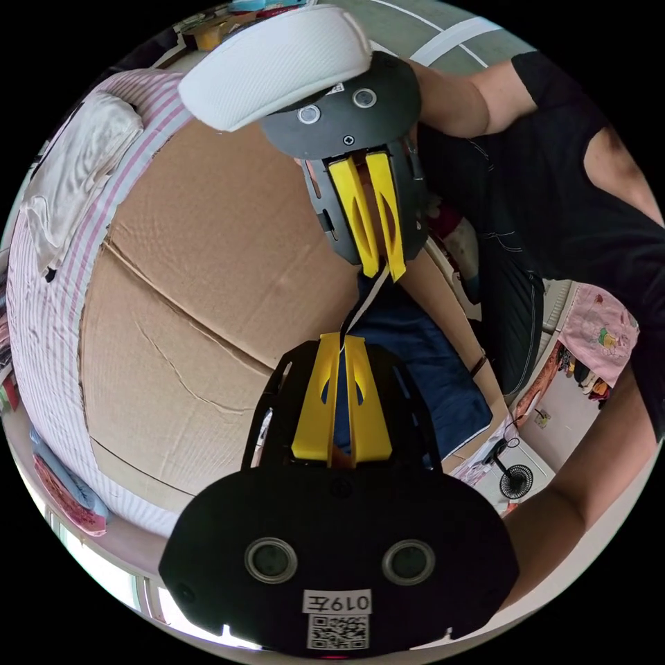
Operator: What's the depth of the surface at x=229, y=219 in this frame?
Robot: 7.3 inches.
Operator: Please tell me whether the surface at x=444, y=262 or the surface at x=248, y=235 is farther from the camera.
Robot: The surface at x=444, y=262.
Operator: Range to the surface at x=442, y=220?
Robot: 20.1 inches.
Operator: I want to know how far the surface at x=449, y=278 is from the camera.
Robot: 11.8 inches.
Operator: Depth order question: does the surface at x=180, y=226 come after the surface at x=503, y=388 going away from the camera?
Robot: No.
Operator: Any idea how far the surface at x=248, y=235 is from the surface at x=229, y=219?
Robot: 1.3 inches.
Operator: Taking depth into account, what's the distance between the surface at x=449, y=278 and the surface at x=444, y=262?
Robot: 1.4 inches.
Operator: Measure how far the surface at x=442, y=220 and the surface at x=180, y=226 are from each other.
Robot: 26.9 inches.
